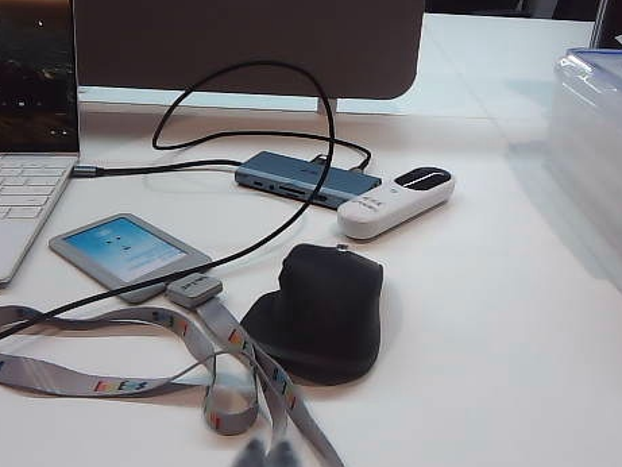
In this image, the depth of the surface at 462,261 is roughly 45.3 centimeters.
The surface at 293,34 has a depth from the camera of 68.6 centimeters.
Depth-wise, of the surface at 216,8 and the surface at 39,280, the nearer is the surface at 39,280.
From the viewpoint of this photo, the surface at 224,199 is 52.9 centimeters away.
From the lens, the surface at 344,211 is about 47.1 centimeters away.
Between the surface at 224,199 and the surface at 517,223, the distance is 24.9 centimeters.
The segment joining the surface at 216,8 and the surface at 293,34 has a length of 8.9 centimeters.
